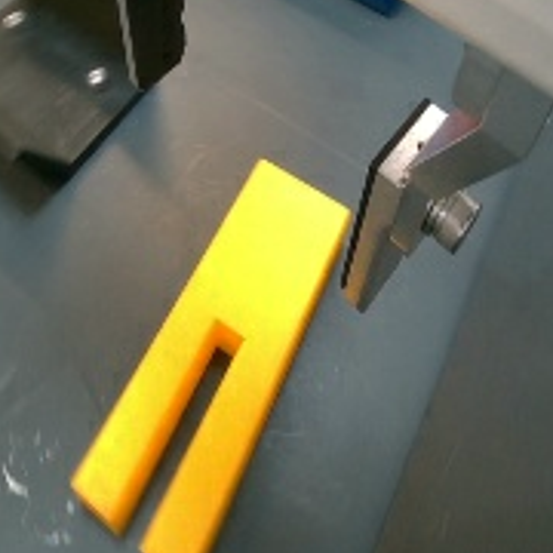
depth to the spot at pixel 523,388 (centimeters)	19
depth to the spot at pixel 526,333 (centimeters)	21
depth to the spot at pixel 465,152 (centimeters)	10
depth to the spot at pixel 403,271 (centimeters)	26
